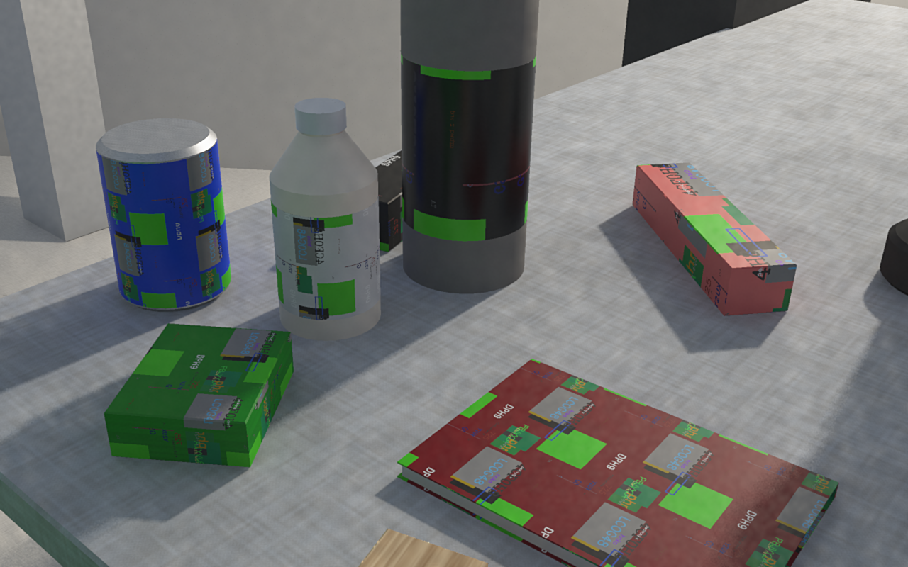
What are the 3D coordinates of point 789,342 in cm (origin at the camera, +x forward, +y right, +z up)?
(62.3, 21.3, -3.8)

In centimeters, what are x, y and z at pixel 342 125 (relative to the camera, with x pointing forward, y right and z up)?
(57.7, -6.5, 9.3)

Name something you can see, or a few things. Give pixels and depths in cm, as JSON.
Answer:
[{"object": "book", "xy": [615, 480], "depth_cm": 48.6}, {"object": "box", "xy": [713, 240], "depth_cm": 67.0}]

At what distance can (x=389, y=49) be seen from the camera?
2768 mm

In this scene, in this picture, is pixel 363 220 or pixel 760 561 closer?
pixel 760 561

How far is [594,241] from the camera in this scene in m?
0.749

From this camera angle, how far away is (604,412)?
1.757ft

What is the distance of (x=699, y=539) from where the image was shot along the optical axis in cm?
45.0

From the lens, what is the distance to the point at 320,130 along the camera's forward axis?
0.569 meters

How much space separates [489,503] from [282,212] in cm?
22.1

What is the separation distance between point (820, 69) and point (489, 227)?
70.9cm

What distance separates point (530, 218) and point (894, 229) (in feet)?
0.874

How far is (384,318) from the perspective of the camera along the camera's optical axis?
64.1cm

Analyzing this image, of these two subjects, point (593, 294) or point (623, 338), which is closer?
point (623, 338)

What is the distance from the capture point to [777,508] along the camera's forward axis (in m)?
0.469

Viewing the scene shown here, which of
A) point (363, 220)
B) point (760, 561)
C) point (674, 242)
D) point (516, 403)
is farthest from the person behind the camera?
point (674, 242)

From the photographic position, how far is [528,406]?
0.540 m

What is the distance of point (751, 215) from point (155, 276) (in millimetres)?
466
